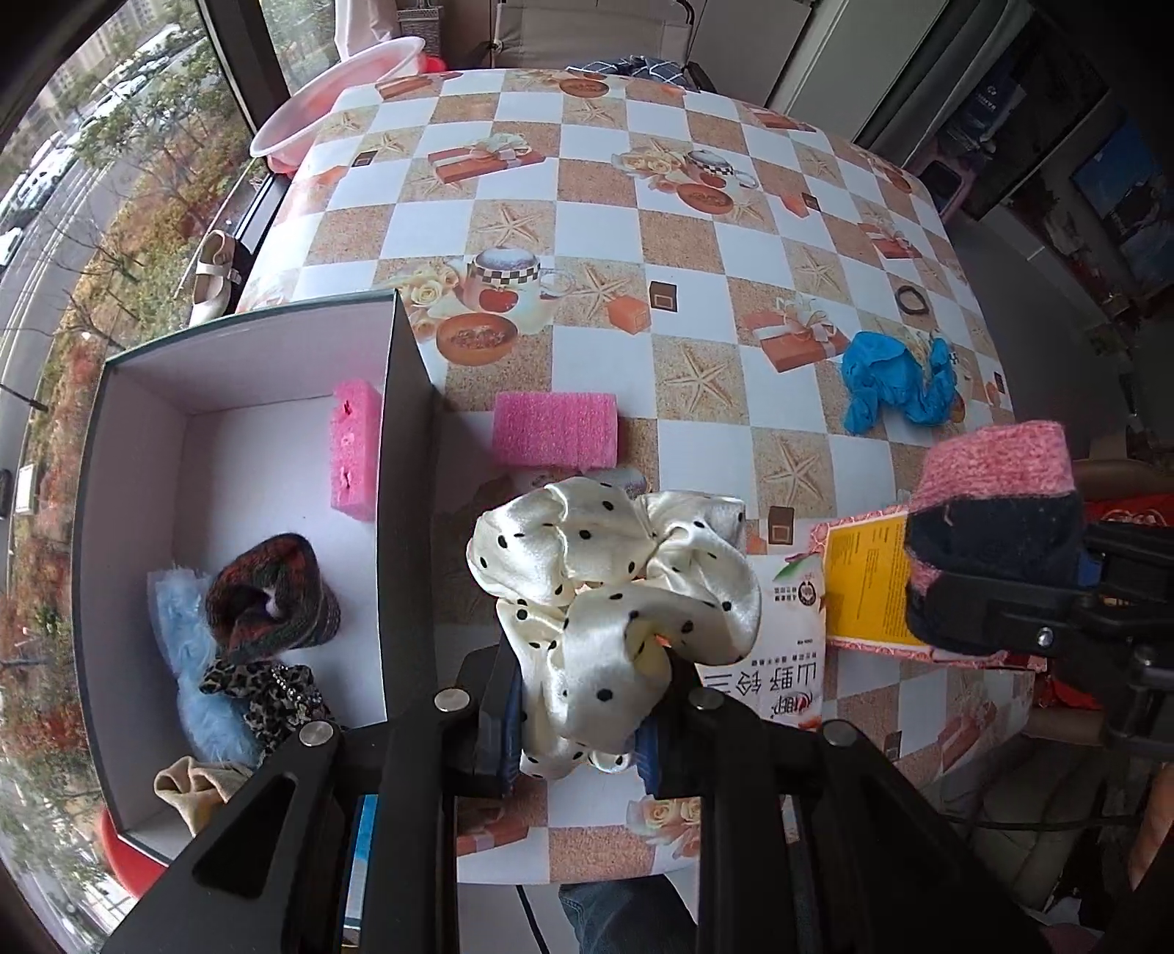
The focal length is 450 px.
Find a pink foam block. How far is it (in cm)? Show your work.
Location: (572, 432)
Edge pixels: (493, 430), (617, 432)
Size in the image = sqrt((617 - 493)^2 + (432 - 430)^2) = 124 px
True size ≈ 6.8 cm
Depth = focal length * true size / size in the image = 450 * 6.8 / 124 = 24.7 cm
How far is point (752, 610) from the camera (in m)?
0.090
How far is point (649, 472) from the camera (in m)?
0.268
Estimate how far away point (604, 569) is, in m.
0.088
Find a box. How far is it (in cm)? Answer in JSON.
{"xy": [205, 455], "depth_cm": 23.5}
